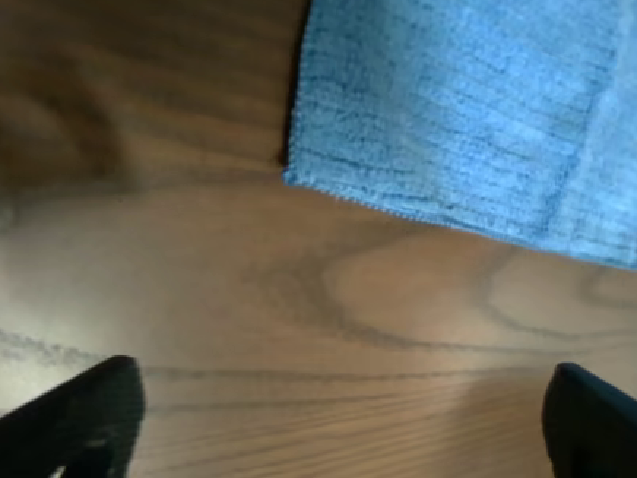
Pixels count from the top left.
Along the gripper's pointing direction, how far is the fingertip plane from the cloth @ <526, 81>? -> 13.2 cm
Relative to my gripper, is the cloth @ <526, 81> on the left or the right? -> Right
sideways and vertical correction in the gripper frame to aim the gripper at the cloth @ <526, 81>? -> Right: 7.8 cm; up: 3.6 cm
